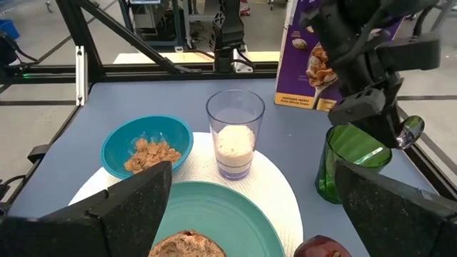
- Approach-axis distance from fingertips to the green cup, please. Give it in cm. Roughly is fine. Say it as you would aloud.
- twenty-four centimetres
- Relative to my fingertips, how far to the side is the green cup in cm? Roughly is fine. Say it as you would aloud.
- eighteen centimetres right
